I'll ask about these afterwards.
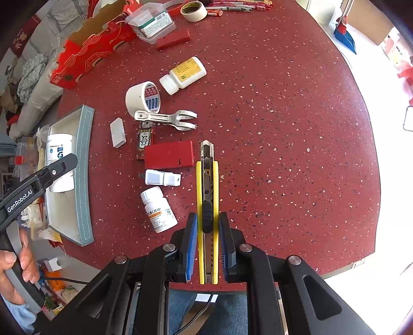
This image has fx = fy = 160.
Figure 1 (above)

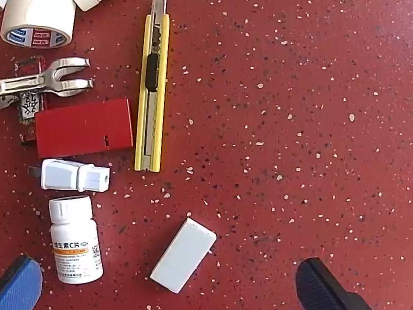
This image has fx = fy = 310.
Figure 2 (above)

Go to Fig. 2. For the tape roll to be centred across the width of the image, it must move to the right.
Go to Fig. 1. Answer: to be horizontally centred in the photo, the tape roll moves right.
